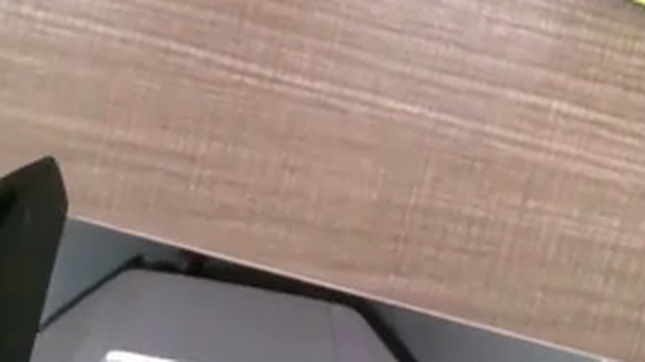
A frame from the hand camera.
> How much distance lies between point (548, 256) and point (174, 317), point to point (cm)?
60.7 cm
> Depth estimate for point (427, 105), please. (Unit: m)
0.270 m
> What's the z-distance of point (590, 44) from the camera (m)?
0.266 m
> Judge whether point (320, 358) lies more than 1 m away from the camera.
no
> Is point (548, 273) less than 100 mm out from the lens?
no
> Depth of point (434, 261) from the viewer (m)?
0.269 m
